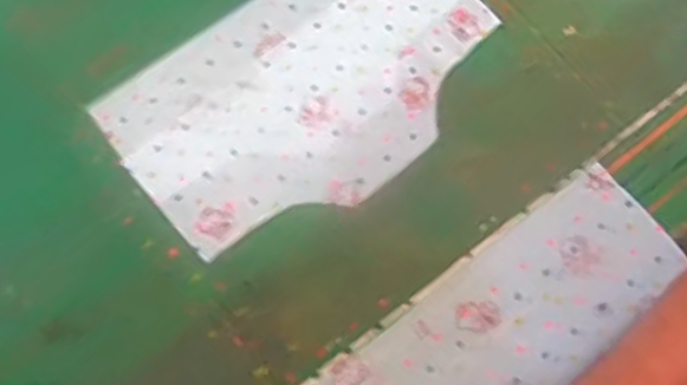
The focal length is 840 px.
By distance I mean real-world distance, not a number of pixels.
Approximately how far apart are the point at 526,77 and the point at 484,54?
44mm

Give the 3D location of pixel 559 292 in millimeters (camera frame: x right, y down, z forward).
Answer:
(169, 78, 638)

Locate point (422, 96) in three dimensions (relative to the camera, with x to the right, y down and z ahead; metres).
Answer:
(0.071, -0.083, 0.724)

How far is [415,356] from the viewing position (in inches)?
25.20

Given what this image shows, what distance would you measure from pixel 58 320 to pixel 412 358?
28.1 centimetres

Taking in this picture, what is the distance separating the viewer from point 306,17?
777 millimetres

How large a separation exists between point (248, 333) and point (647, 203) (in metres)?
0.329

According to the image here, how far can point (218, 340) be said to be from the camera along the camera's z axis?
0.676 metres

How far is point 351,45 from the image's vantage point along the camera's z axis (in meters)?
0.757

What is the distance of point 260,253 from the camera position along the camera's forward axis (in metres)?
0.698

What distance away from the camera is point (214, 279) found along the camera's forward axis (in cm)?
69.6

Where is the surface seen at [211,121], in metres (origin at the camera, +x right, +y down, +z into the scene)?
(-0.109, -0.062, 0.755)

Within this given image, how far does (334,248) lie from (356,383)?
10.9cm

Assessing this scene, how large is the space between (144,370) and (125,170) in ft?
0.561

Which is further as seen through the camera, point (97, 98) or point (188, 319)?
point (97, 98)

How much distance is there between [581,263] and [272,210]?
255 millimetres

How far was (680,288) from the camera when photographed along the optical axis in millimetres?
403

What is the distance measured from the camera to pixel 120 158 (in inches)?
29.70

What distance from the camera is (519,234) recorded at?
660 mm
